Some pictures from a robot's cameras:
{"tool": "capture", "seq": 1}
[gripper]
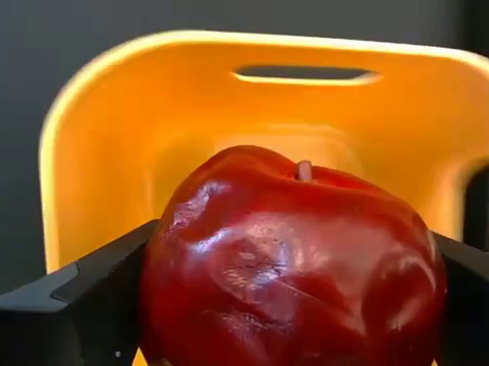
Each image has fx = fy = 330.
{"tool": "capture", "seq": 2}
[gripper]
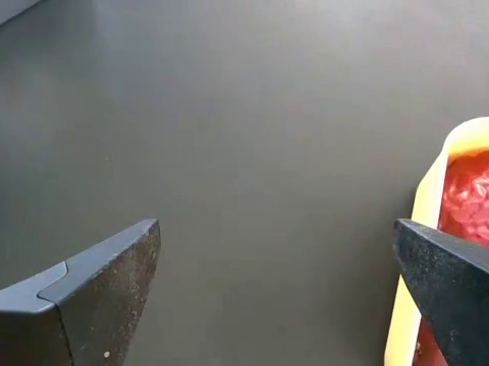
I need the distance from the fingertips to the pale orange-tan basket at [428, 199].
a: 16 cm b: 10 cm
a: 16 cm
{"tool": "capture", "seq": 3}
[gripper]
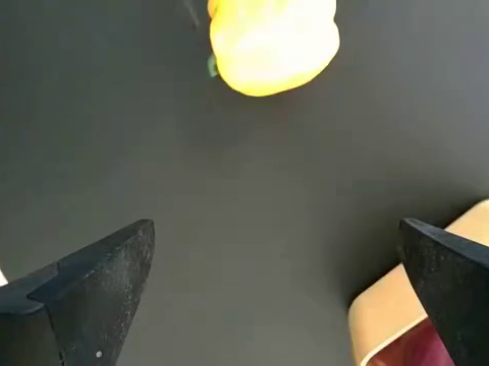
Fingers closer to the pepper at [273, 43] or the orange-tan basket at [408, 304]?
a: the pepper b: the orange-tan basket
a: the pepper
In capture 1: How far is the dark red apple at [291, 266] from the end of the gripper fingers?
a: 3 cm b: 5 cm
b: 5 cm
